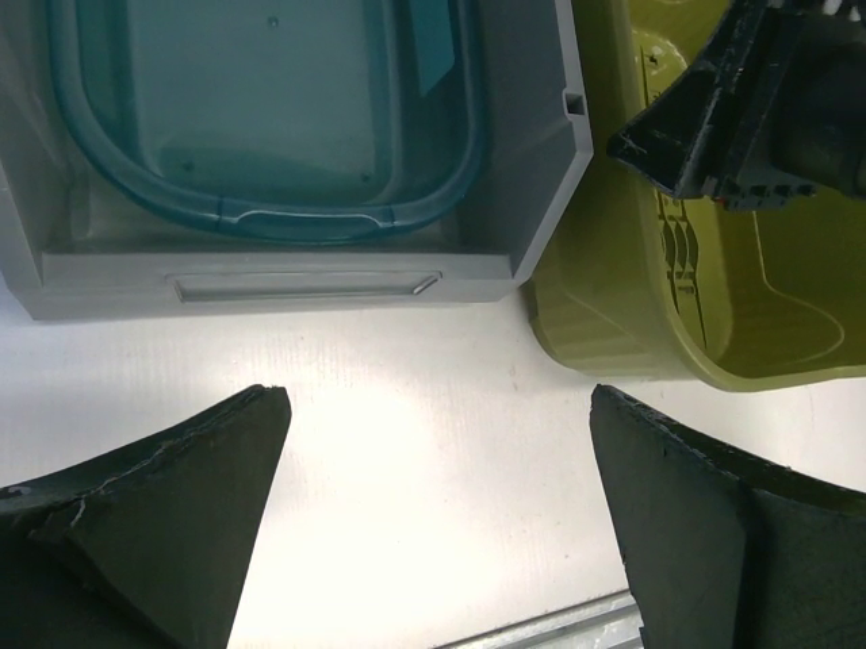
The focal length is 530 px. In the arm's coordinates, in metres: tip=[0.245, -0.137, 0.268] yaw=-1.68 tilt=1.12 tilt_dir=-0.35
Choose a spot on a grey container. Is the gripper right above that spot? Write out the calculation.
Grey container: pixel (85, 253)
Spot straight below the gripper: (280, 413)
Gap right in the image ~ -0.114 m
Gap up in the image ~ 0.074 m
Image right, in the arm's axes = (cos(yaw), sin(yaw)) = (cos(-1.68), sin(-1.68)) = (-0.109, -0.994)
Image up, in the arm's axes = (-sin(yaw), cos(yaw)) = (0.994, -0.109)
Move = gap right * image right + gap up * image up = -0.114 * (-0.109, -0.994) + 0.074 * (0.994, -0.109) = (0.086, 0.105) m
Target = tip + move = (0.245, -0.137) + (0.086, 0.105) = (0.331, -0.032) m
Length of the move = sqrt(0.086**2 + 0.105**2) = 0.136 m
Lined up (within 0.02 m)? 0.136 >= 0.02, so no
